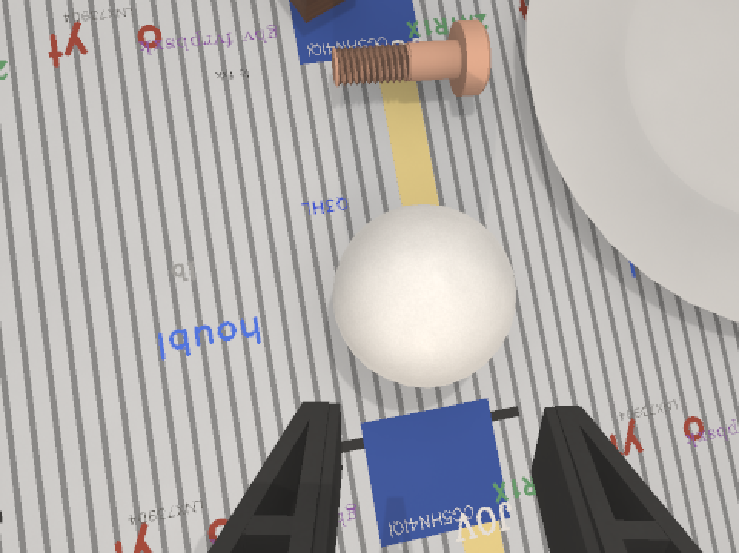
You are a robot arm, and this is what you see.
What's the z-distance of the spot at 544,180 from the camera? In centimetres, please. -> 27.1 cm
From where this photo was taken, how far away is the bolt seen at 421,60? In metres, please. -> 0.248 m
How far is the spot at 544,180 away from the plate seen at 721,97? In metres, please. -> 0.096 m
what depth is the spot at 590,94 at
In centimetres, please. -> 26.6 cm
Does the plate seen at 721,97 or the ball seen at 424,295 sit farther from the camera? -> The plate
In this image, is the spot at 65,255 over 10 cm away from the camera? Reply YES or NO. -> YES
